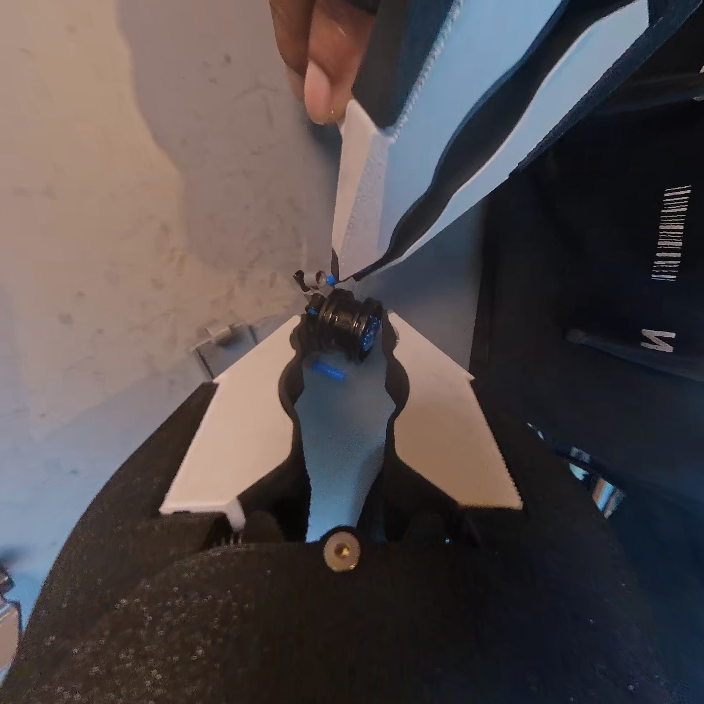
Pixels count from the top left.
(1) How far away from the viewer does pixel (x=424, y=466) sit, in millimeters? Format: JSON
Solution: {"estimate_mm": 71}
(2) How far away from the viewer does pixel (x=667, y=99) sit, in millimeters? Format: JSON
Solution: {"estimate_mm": 147}
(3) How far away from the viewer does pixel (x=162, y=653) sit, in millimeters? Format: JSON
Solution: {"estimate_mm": 42}
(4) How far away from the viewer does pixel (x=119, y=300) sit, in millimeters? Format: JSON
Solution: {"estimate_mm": 105}
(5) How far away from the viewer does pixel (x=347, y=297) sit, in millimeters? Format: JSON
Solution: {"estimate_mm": 143}
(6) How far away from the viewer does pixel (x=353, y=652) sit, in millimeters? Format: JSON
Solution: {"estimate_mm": 42}
